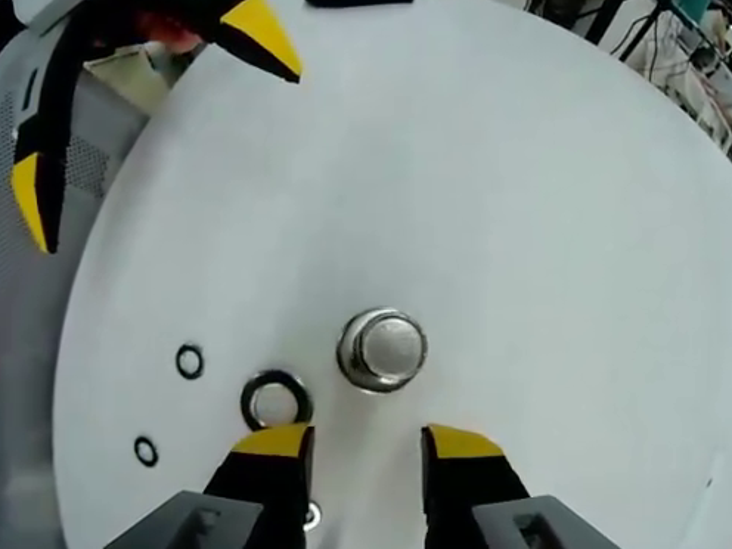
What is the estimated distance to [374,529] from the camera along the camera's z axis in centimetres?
11.6

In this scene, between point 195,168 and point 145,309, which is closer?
point 145,309

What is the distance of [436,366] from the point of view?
0.138 metres

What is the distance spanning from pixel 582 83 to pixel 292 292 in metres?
0.307

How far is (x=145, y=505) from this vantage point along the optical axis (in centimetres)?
11.2

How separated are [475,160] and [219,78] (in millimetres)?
198

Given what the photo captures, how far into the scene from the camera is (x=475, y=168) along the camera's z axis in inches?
6.52

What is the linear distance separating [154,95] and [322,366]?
26.0 centimetres

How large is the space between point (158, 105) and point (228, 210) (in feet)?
0.466

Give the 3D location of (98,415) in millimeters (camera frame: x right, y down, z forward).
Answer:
(-166, 85, 126)

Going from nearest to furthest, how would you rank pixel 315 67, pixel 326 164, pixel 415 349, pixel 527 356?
1. pixel 415 349
2. pixel 527 356
3. pixel 326 164
4. pixel 315 67

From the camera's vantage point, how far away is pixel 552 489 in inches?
4.69

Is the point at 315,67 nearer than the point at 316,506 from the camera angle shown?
No

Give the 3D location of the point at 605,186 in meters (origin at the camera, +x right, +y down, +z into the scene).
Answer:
(0.169, -0.064, 0.167)

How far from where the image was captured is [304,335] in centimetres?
14.1

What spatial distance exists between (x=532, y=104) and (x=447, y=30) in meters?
0.104

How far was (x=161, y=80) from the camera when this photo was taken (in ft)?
0.636

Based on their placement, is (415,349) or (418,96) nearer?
(415,349)

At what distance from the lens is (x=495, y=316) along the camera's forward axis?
0.144 m

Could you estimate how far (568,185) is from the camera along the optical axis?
0.165 meters

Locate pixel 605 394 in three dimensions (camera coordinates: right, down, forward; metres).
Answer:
(0.140, 0.067, 0.132)

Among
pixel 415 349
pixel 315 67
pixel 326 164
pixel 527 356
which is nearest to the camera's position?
pixel 415 349

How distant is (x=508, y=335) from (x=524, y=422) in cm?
4.6
